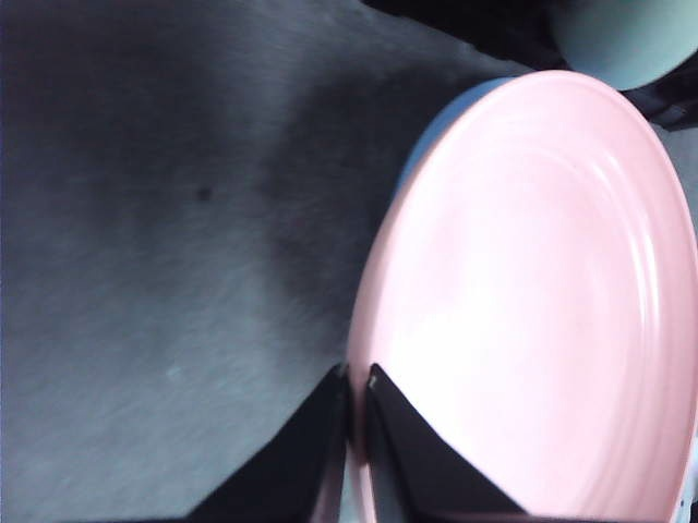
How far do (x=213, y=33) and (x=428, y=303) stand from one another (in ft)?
0.50

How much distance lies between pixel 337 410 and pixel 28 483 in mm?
145

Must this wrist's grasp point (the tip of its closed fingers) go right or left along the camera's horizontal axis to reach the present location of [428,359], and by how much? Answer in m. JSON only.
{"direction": "right", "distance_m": 0.019}

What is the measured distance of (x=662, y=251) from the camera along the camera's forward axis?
22.0 cm

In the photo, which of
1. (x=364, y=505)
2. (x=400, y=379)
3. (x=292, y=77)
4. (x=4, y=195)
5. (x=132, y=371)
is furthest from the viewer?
(x=292, y=77)

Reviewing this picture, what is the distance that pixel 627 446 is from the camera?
0.694ft

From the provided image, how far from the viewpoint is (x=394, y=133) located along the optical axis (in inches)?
10.28

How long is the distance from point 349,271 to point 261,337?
0.179ft

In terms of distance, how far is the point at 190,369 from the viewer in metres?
0.21

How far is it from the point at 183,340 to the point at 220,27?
13.2 centimetres

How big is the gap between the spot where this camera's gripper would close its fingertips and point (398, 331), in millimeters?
16

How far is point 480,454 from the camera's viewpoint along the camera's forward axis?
15.7cm

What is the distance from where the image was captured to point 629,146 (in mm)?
191

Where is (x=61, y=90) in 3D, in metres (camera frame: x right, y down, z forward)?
(-0.106, -0.062, 0.179)

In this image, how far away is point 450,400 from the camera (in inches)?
5.73

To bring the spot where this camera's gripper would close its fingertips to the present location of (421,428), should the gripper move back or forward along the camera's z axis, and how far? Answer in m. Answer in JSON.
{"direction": "back", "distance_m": 0.034}

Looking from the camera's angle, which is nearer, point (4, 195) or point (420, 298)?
point (420, 298)

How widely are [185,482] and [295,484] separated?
0.16 meters

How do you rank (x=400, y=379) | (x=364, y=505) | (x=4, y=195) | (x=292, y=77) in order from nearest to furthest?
(x=364, y=505)
(x=400, y=379)
(x=4, y=195)
(x=292, y=77)

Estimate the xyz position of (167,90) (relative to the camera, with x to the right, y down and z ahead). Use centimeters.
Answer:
(-7.6, -6.8, 19.8)

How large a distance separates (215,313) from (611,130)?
171 millimetres

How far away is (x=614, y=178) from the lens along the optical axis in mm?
199

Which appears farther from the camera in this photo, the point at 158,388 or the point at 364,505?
the point at 158,388

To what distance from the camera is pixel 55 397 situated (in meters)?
0.18

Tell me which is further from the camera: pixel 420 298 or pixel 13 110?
pixel 13 110

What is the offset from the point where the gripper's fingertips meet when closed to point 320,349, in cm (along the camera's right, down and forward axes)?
(-1.9, 1.2, 11.6)

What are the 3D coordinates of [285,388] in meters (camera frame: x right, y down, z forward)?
(-0.033, 0.059, 0.230)
